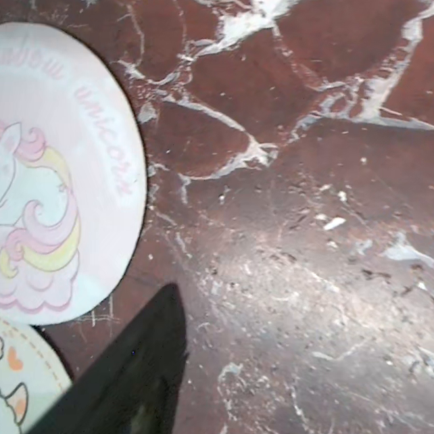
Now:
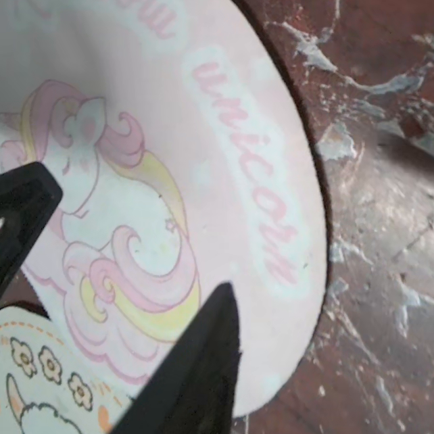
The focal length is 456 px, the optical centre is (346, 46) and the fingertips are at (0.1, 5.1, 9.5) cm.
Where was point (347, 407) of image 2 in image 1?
[164, 260]
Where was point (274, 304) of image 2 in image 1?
[121, 211]
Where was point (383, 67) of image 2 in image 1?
[163, 72]
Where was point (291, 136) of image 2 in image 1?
[125, 114]
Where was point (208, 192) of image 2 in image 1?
[83, 158]
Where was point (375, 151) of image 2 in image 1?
[163, 112]
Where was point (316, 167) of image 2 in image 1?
[137, 127]
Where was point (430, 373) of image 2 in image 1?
[198, 217]
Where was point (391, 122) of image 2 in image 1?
[168, 96]
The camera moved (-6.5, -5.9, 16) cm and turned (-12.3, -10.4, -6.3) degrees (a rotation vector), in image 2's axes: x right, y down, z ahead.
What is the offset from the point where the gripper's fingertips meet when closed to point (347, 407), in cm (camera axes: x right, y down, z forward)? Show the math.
In image 1: (164, 260)
Lens distortion: small
Without the rotation = (164, 260) rotated by (12.3, 10.4, 6.3) degrees = (249, 128)
Shift in y = 128 - 407 = -279 px
Pixels from centre = 128 - 46 = 82 px
Depth = (focal length * move down - pixels from centre * move ahead) / shift = (456 * (-5.9) - 82 * 16) / (-279) = (-2690.4 - 1312) / (-279) = -4002.4 / (-279) = 14.3 cm
Right of the camera ≈ 0.0 cm
Down from the camera ≈ 10.6 cm
From the fingertips = (right, down, depth) - fingertips = (0.0, 10.6, 14.3) - (0.1, 5.1, 9.5) = (-0.1, 5.5, 4.8) cm
Would closing now pinch that exact spot? no
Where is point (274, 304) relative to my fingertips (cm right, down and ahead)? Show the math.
In image 1: (121, 211)
Lens distortion: small
Without the rotation = (121, 211) rotated by (12.3, 10.4, 6.3) degrees = (214, 81)
Shift in y = 81 - 304 = -223 px
Pixels from centre = 81 - 46 = 35 px
Depth = (focal length * move down - pixels from centre * move ahead) / shift = (456 * (-5.9) - 35 * 16) / (-223) = (-2690.4 - 560) / (-223) = -3250.4 / (-223) = 14.6 cm
Right of the camera ≈ -2.3 cm
Down from the camera ≈ 7.7 cm
From the fingertips = (right, down, depth) - fingertips = (-2.3, 7.7, 14.6) - (0.1, 5.1, 9.5) = (-2.4, 2.6, 5.1) cm
Would closing now pinch that exact spot? no
